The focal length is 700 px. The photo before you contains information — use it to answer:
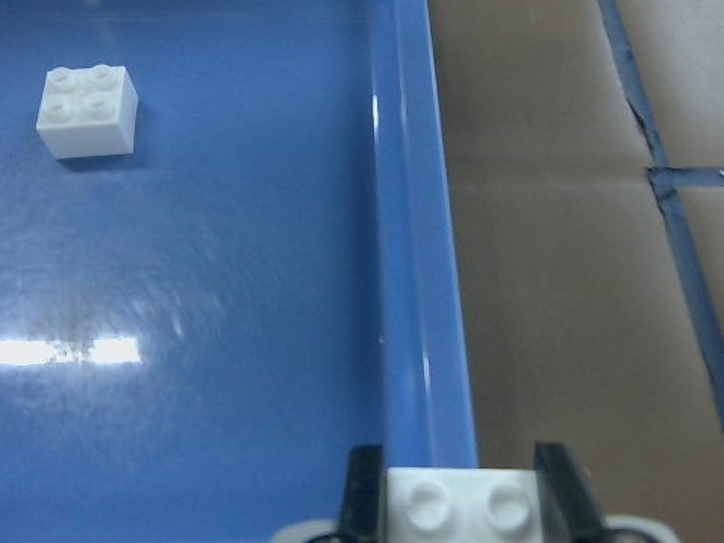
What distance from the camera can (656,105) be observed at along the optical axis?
30.9 cm

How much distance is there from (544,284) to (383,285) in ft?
0.20

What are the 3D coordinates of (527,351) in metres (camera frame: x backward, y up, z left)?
(-0.251, -0.029, -0.060)

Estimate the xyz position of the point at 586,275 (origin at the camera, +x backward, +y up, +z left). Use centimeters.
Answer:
(-26.6, -0.2, -8.7)

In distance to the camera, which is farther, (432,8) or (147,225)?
(432,8)

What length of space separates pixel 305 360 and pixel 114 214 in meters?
0.10

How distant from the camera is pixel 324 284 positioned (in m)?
0.27

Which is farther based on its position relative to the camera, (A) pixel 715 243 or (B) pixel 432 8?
(B) pixel 432 8

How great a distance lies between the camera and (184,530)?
8.81 inches

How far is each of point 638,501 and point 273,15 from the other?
267 mm

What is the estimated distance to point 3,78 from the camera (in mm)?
326

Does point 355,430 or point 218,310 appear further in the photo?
point 218,310

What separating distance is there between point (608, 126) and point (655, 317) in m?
0.10

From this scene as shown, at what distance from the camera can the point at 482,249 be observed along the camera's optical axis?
27.4 centimetres

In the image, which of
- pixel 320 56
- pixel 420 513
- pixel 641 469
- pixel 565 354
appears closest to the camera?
pixel 420 513

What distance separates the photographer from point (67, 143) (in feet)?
0.96

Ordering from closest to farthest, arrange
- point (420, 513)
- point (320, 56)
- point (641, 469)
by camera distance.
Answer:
point (420, 513) → point (641, 469) → point (320, 56)

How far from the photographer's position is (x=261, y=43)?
333mm

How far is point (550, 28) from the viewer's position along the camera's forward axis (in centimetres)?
33.8

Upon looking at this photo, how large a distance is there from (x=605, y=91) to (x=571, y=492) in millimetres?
233

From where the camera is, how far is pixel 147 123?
31.0cm

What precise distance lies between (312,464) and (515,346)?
8.2 centimetres

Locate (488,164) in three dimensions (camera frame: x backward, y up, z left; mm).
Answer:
(-296, 46, -54)
